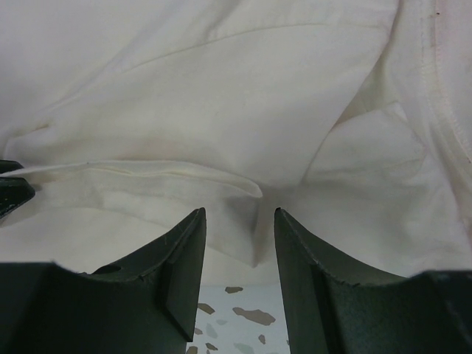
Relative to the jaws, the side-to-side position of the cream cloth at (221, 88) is 0.4in to the left.
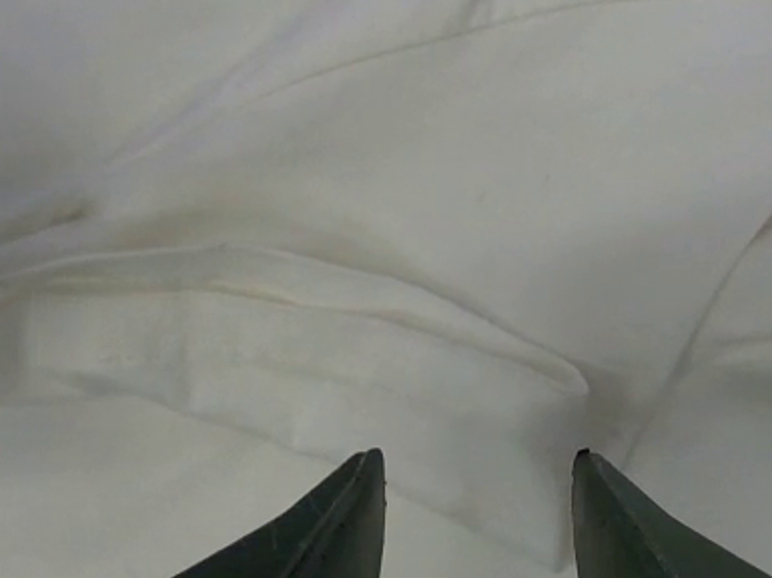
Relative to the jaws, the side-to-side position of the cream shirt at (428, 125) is 0.5in to the left.
